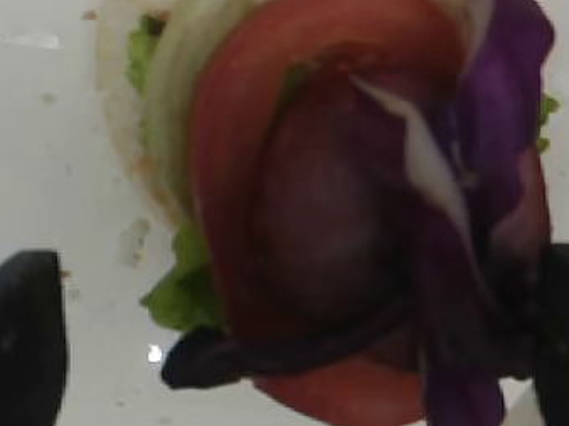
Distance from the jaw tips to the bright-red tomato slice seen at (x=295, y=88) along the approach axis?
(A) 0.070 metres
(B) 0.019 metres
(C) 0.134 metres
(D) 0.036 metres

(D)

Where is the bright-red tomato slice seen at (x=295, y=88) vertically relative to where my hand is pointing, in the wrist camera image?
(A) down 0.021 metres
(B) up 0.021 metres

(B)

